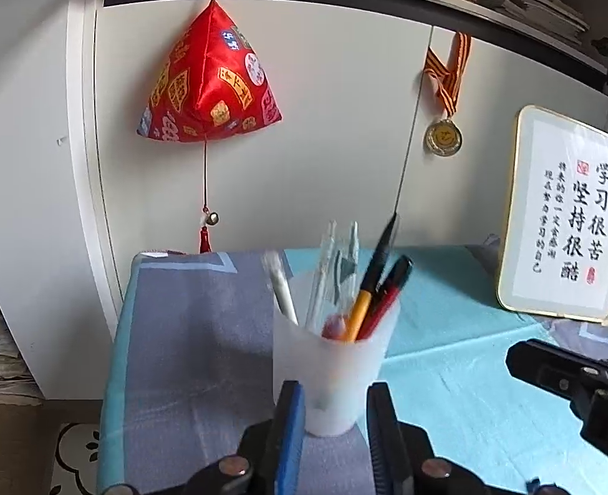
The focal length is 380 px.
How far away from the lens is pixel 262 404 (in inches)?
10.12

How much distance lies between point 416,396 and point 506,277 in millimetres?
189

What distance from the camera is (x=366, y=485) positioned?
0.205 meters

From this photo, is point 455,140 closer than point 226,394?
No

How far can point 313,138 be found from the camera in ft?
1.959

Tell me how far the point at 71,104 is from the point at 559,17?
98.1 cm

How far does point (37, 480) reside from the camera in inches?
22.44

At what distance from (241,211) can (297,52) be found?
10.83 inches

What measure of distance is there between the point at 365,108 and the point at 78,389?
794 mm

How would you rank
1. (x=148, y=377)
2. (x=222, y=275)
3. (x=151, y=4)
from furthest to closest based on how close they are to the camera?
(x=151, y=4), (x=222, y=275), (x=148, y=377)

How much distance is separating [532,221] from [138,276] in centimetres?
43.1

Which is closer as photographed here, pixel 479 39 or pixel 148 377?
pixel 148 377

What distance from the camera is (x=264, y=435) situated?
8.9 cm

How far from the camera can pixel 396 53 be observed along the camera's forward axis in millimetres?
544

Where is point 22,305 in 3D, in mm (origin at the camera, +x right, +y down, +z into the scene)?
(-523, 84, 559)

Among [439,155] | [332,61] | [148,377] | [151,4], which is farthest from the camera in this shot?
[439,155]

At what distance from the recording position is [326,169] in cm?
62.8

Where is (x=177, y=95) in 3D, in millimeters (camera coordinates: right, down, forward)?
(-146, -176, 399)

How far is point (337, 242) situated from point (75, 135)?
0.454 meters

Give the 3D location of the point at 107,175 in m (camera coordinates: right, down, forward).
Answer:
(-0.316, -0.124, 0.553)

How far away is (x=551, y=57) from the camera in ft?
1.940

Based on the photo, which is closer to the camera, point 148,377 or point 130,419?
point 130,419

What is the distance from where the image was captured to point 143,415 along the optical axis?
0.234 m
